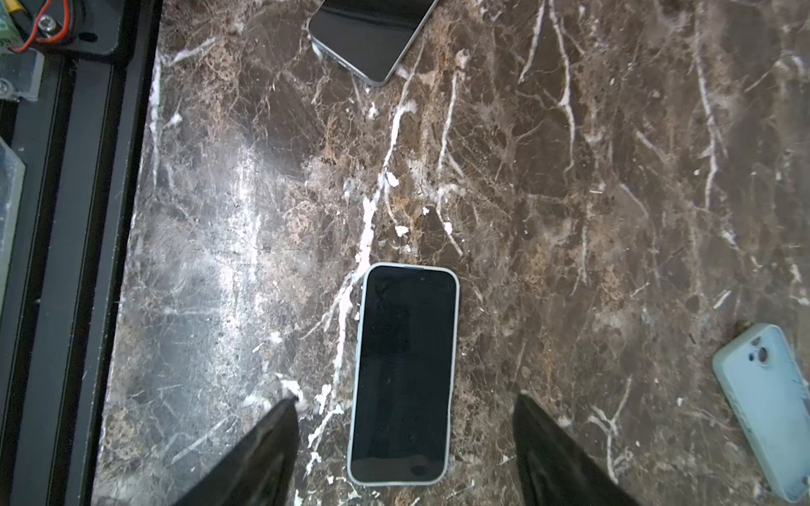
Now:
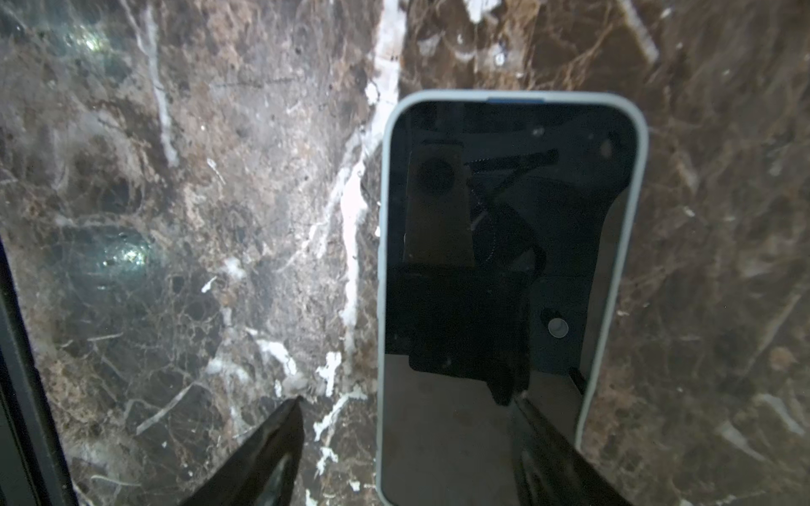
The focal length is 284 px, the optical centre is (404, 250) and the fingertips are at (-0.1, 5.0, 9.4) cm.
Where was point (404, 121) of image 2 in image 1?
[373, 271]
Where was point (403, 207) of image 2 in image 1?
[371, 307]
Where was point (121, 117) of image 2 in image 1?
[229, 258]
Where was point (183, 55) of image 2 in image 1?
[271, 235]
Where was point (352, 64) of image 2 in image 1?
[350, 246]
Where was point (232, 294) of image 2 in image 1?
[271, 352]
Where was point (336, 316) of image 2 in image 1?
[330, 362]
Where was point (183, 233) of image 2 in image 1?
[249, 318]
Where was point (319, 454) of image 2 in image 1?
[309, 458]
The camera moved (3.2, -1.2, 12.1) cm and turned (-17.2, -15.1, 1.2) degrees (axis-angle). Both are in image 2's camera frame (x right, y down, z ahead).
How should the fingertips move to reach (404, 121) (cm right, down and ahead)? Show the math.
Same point in image 1: (373, 271)
Lens distortion: small, but non-square pixels can throw off triangulation
Depth by eye ≈ 9.0 cm
Right of the camera ≈ 0.0 cm
Down from the camera ≈ -3.9 cm
Offset = (right, down, depth) - fingertips = (0.0, -3.9, 9.0) - (-0.1, 5.0, 9.4) = (0.1, -8.9, -0.4) cm
Would closing now pinch that exact spot? no
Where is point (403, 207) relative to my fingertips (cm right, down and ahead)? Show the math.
Same point in image 1: (371, 307)
Lens distortion: small
With the camera's turn undone = (371, 307) rotated by (17.2, 15.1, -1.2) degrees = (447, 220)
Parallax in x = 447 - 403 = 44 px
Pixels from centre = 447 - 404 = 43 px
Depth = (focal length * move right - pixels from centre * move ahead) / parallax = (284 * 3.2 - 43 * 12.1) / 44 = (908.8 - 520.3) / 44 = 388.5 / 44 = 8.8 cm
Right of the camera = (x - centre x) * depth / focal length = (403 - 404) * 8.8 / 284 = 0.0 cm
Down from the camera = (y - centre y) * depth / focal length = (207 - 250) * 8.8 / 284 = -1.3 cm
Offset = (right, down, depth) - fingertips = (0.0, -1.3, 8.8) - (-0.1, 5.0, 9.4) = (0.1, -6.3, -0.6) cm
Would closing now pinch that exact spot? no
